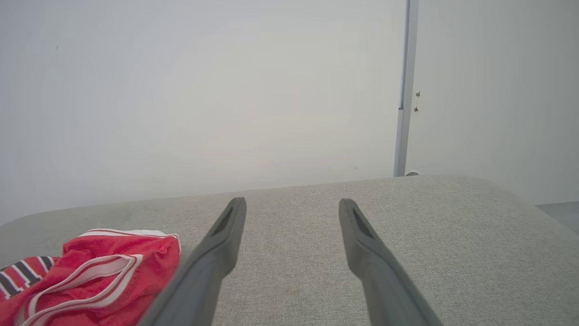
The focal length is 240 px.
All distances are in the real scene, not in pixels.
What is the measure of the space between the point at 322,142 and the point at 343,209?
50.5 cm

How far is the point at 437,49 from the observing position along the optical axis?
0.537 m

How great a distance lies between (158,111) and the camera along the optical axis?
55.2 cm

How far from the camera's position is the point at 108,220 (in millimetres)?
416

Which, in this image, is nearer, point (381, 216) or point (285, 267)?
point (285, 267)

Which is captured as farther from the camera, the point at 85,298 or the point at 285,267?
the point at 285,267

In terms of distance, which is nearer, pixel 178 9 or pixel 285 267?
pixel 285 267

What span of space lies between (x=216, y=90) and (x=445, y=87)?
547 millimetres

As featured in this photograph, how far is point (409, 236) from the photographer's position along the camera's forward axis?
29.2 cm

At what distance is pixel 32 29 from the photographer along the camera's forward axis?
0.472 meters

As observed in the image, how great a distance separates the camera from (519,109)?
0.596 meters

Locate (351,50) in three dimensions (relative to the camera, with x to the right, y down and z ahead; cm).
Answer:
(13.7, -24.7, 52.1)

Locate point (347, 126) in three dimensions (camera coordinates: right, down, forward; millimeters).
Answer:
(142, -89, 582)

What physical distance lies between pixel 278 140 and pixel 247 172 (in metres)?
0.117

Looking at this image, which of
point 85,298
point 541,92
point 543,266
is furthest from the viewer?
point 541,92

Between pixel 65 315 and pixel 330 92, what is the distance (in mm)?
543

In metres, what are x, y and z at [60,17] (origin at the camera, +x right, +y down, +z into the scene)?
(-0.481, -0.304, 0.468)

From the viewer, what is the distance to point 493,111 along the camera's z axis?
598 mm

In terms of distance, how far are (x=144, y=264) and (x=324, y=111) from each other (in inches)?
18.38

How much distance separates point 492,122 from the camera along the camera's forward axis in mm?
608

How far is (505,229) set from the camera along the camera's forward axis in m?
0.295

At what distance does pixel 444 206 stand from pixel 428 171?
35.4 cm

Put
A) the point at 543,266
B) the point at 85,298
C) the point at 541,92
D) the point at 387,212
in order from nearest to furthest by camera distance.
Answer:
the point at 85,298 → the point at 543,266 → the point at 387,212 → the point at 541,92
